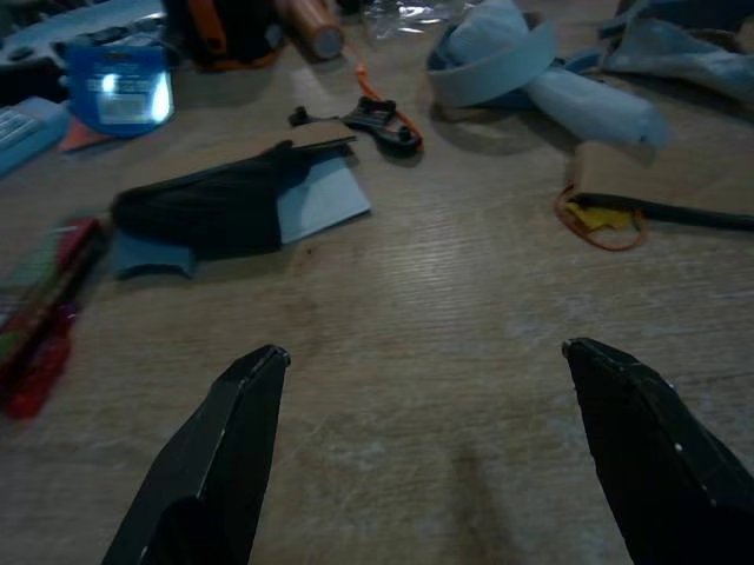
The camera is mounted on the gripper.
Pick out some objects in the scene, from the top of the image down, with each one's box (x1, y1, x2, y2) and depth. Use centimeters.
- orange black tool: [164, 0, 282, 71]; 39.2 cm
- white tape roll: [428, 21, 556, 107]; 27.8 cm
- orange cord: [346, 44, 423, 152]; 37.1 cm
- black plastic clip: [289, 97, 422, 158]; 32.1 cm
- brown cardboard piece: [124, 120, 356, 188]; 29.9 cm
- brown cardboard piece: [573, 141, 754, 227]; 22.9 cm
- black fabric pouch: [111, 141, 310, 259]; 24.8 cm
- orange cord: [554, 185, 648, 252]; 23.6 cm

